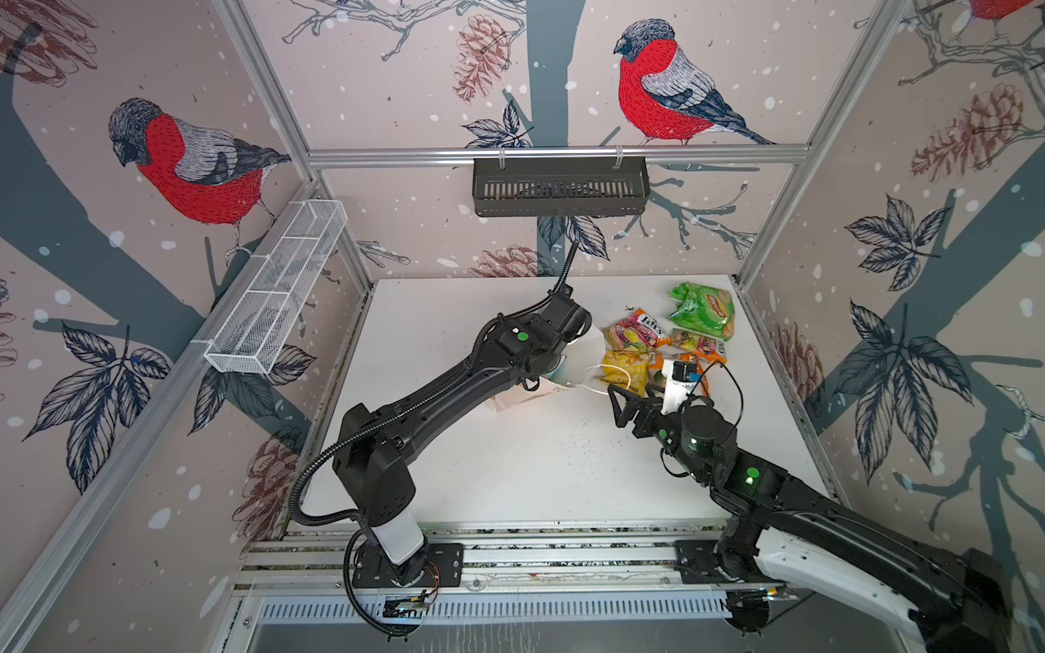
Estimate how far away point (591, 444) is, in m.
0.901
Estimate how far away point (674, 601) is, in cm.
71.2
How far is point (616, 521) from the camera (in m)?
0.812
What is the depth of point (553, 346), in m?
0.593
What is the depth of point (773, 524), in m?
0.530
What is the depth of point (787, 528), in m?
0.519
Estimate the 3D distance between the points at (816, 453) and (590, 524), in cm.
57.6
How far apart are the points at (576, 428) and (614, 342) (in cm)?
26.0
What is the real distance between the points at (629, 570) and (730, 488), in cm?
32.6
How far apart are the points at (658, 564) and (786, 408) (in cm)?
48.8
